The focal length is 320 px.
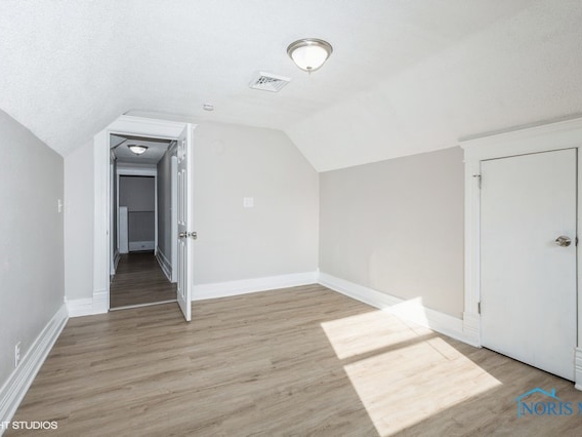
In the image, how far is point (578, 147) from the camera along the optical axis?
2.17 meters

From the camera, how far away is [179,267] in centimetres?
385

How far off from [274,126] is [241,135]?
484mm

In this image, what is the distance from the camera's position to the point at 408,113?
300 cm

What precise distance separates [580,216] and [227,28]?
269 centimetres

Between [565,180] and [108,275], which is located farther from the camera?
[108,275]

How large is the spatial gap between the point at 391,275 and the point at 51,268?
3481 millimetres

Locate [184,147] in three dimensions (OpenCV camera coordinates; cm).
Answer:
(-116, -78, 356)

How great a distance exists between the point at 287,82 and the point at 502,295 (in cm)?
263

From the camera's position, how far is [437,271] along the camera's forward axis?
3.21 metres

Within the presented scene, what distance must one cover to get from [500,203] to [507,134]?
1.84ft

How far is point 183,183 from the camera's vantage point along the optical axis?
3.65 metres

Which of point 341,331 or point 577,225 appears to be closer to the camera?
point 577,225

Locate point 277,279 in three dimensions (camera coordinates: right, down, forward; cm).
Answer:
(-20, 91, 480)

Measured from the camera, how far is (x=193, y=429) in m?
1.81

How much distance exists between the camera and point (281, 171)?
483 centimetres

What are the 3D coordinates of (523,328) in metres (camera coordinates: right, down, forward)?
(1.85, 0.88, 2.52)

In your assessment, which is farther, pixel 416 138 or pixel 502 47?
pixel 416 138

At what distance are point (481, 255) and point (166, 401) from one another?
2728mm

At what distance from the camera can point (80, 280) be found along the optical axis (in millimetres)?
3646

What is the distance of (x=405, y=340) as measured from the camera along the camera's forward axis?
2.97 m

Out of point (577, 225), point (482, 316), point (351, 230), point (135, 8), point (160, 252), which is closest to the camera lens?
point (135, 8)

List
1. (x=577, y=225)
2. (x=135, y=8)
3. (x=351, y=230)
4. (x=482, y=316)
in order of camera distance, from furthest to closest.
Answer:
(x=351, y=230), (x=482, y=316), (x=577, y=225), (x=135, y=8)
